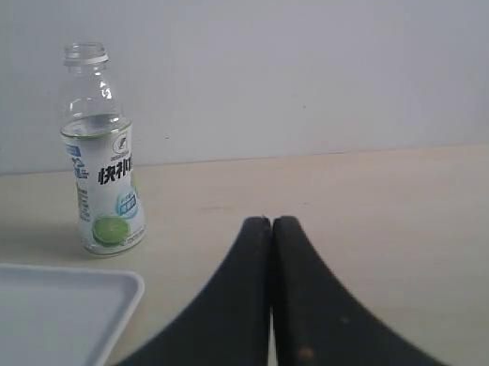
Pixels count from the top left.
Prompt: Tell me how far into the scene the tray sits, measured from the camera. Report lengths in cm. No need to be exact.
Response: 46

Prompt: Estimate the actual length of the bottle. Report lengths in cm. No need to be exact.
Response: 23

